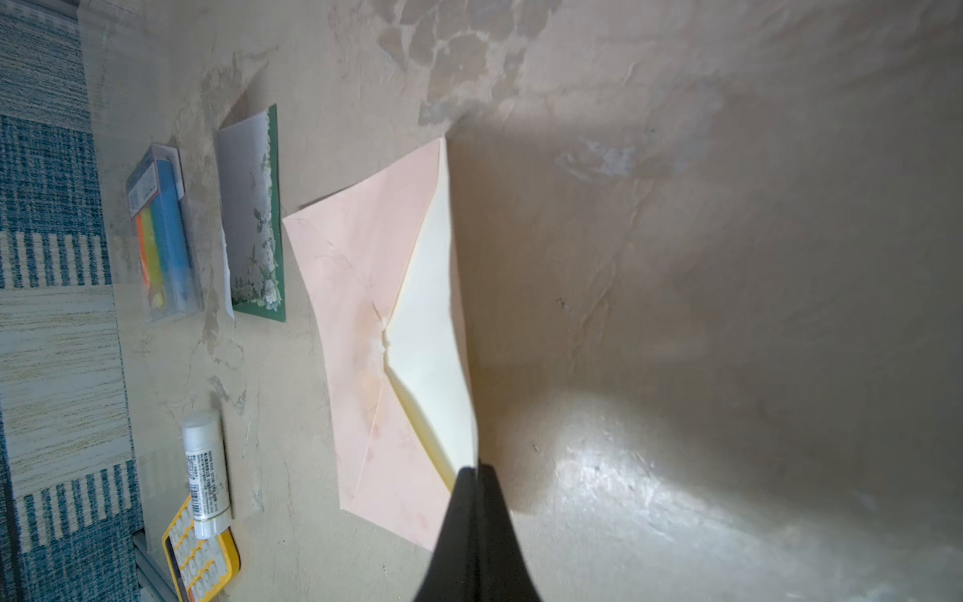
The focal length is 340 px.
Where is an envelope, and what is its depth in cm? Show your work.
Location: (372, 241)
Edge pixels: (364, 180), (403, 537)
Size in pixels = √((403 - 364)² + (537 - 180)²) = 359 px
Actual size ≈ 17.3 cm
Depth = focal length · actual size / size in pixels = 340 · 17.3 / 359 = 16.4 cm
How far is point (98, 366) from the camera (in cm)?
49.7
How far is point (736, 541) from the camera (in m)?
0.10
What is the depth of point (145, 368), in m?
0.41
